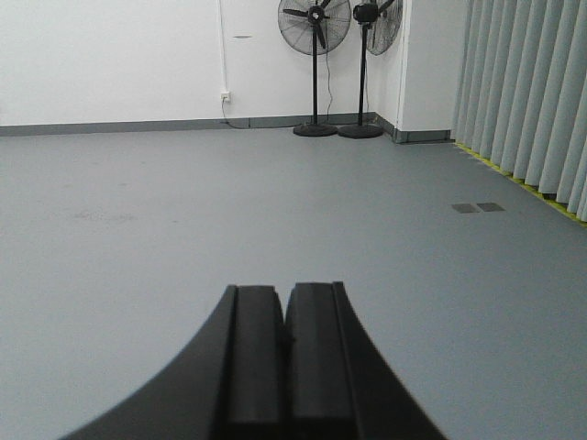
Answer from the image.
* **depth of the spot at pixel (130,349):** 1.5 m
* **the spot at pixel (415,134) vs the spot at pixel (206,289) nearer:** the spot at pixel (206,289)
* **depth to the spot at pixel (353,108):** 4.2 m
